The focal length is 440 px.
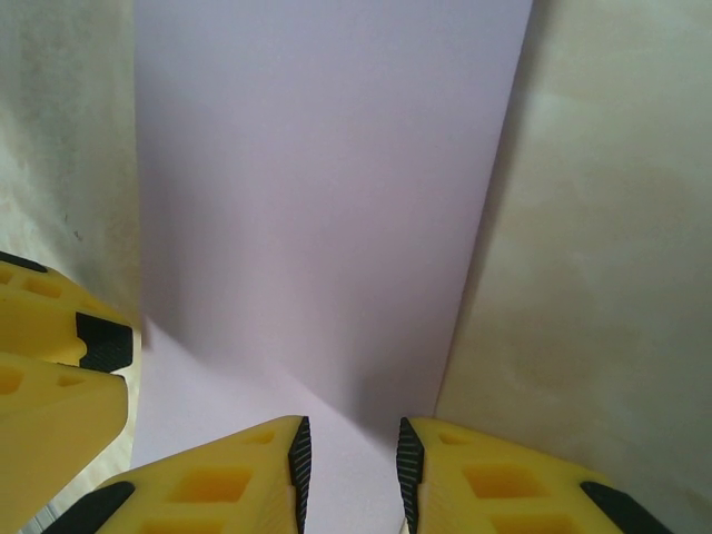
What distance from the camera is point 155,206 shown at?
12.9 cm

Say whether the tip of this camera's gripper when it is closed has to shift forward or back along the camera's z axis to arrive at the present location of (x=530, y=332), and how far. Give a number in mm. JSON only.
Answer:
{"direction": "back", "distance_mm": 20}

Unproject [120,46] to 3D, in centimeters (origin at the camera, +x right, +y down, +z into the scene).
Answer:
(-6.8, -6.5, 12.4)

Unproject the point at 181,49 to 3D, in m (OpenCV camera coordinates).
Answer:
(-0.044, -0.056, 0.109)

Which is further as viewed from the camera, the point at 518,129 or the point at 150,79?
the point at 150,79

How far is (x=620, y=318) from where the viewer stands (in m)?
0.07

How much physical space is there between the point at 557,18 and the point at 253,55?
0.06m

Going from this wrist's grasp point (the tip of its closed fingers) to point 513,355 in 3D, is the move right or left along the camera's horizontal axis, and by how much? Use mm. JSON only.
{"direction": "right", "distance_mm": 27}

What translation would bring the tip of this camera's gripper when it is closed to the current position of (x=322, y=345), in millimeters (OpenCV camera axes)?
(-9, -18, 8)

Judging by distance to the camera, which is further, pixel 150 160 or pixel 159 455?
pixel 159 455

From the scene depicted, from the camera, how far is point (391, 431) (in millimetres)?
94

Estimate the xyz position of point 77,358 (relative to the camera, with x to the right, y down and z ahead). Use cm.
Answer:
(-8.5, 2.6, 13.1)

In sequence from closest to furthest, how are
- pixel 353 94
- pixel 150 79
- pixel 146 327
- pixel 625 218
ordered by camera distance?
pixel 625 218, pixel 353 94, pixel 150 79, pixel 146 327

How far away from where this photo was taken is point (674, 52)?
0.06 m

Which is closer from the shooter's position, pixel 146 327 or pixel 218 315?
pixel 218 315

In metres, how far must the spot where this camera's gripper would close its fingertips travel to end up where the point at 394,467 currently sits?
0.01

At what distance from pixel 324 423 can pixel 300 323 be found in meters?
0.03

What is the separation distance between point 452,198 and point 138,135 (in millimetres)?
99

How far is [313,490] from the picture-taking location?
0.370 ft

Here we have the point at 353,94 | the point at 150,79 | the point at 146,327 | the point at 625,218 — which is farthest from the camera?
the point at 146,327

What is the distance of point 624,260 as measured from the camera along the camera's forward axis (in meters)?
0.06

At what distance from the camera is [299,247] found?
10.0 cm

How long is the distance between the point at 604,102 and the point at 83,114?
5.97 inches

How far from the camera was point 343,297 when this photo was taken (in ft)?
0.31

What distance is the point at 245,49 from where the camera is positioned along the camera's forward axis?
97 mm

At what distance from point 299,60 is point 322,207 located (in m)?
0.03

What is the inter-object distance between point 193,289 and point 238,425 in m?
0.04
